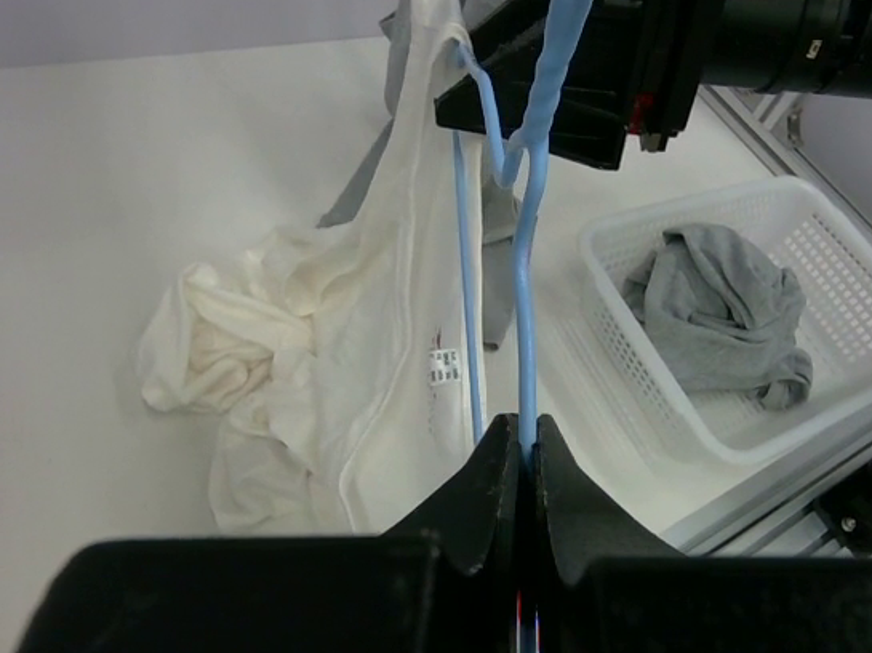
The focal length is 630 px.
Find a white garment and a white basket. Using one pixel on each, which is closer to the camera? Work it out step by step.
White garment: pixel (308, 340), depth ≈ 52.6 cm
White basket: pixel (869, 335), depth ≈ 68.7 cm
Compare the depths: 52.6 < 68.7
Closer: white garment
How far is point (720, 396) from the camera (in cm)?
65.6
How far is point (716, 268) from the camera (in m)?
0.594
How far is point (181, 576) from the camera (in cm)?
3.3
